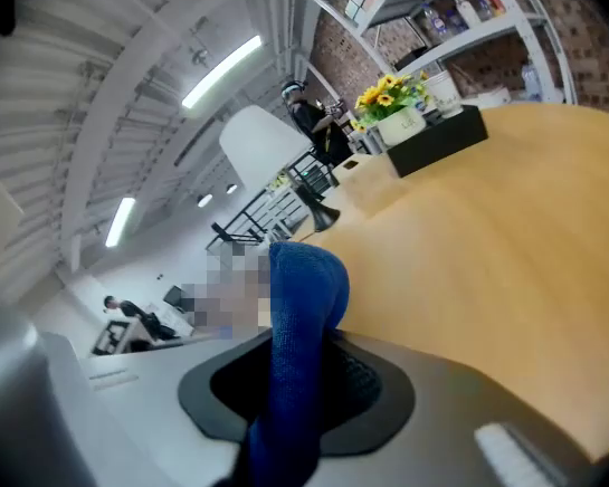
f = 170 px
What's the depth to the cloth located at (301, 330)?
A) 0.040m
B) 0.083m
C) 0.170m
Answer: B
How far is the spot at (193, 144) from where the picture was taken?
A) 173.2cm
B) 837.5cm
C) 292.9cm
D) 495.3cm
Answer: C
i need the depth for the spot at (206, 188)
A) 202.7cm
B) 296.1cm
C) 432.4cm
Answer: C
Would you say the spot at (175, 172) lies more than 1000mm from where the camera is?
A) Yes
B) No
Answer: A
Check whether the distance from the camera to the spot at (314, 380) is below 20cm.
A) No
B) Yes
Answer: B
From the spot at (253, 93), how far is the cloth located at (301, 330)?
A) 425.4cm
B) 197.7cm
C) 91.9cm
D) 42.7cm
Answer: A
